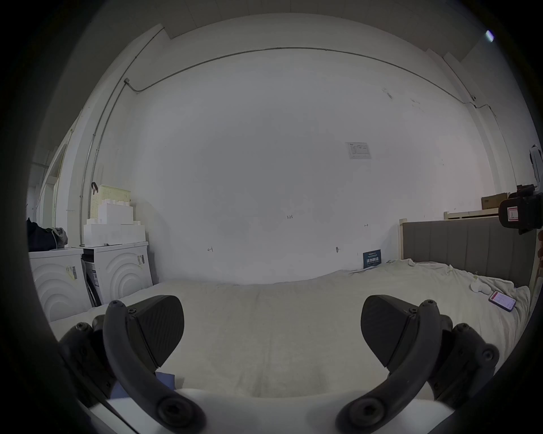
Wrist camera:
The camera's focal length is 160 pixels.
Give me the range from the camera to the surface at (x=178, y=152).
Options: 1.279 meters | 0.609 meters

1.279 meters

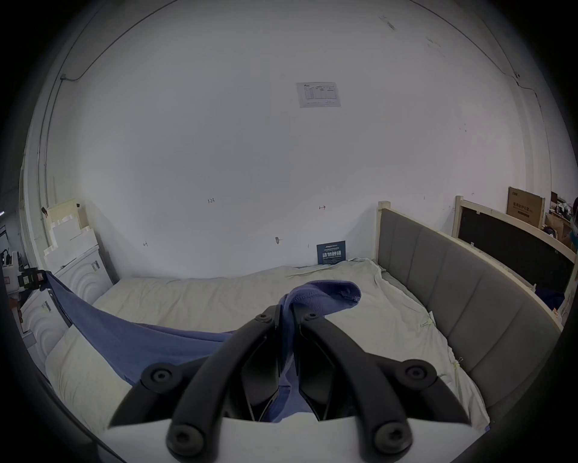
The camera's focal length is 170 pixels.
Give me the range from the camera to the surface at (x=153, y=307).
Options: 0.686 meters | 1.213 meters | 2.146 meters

0.686 meters

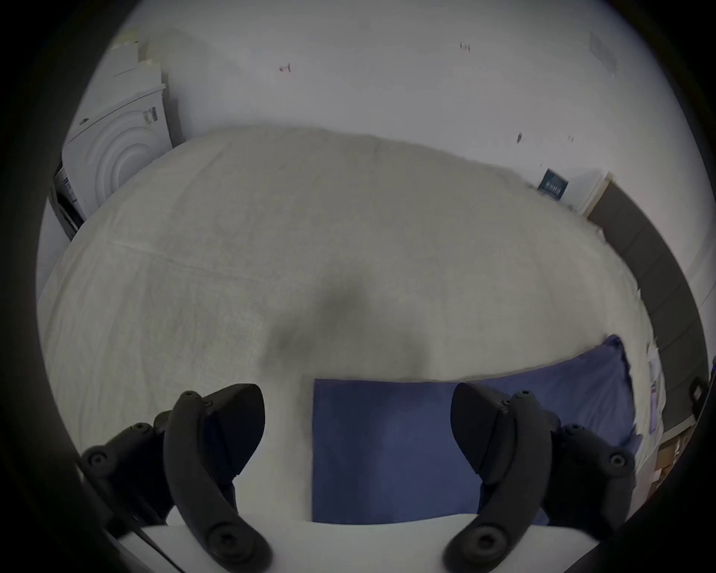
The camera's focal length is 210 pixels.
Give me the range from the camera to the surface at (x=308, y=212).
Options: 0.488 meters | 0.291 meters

0.291 meters

